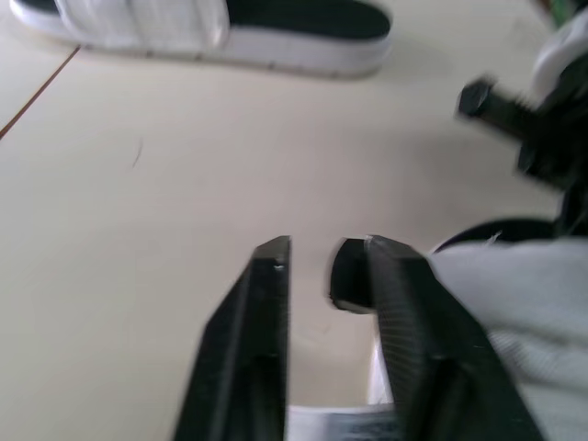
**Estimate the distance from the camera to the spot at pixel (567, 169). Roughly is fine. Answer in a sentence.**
Seen from the camera, the spot at pixel (567, 169) lies at a depth of 14 centimetres.

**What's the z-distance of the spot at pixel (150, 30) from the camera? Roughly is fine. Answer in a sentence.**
Along the camera's viewing axis, the spot at pixel (150, 30) is 23 centimetres out.

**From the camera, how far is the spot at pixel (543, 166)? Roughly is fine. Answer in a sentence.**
The depth of the spot at pixel (543, 166) is 14 centimetres.

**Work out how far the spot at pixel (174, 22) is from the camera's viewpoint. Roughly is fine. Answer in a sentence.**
Relative to the camera, the spot at pixel (174, 22) sits at a depth of 23 centimetres.

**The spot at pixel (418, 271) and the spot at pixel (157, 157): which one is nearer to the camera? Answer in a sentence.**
Weighing the spot at pixel (418, 271) against the spot at pixel (157, 157) for camera distance, the nearer is the spot at pixel (418, 271).

